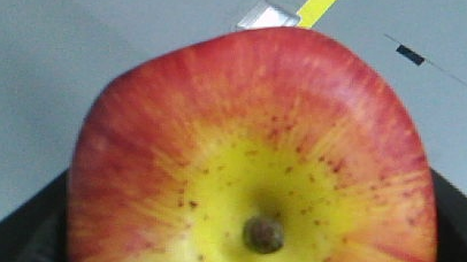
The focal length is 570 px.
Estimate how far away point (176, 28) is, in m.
1.411
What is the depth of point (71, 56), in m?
1.405
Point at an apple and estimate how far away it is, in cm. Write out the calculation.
Position in the image: (252, 201)
Edges: (68, 190), (431, 190)
Span in pixels = 431 - 68 = 363 px
Physical span ≈ 6.2 cm
Distance = focal length · physical span / span in pixels = 570 · 6.2 / 363 = 9.7 cm
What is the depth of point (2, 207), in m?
1.220
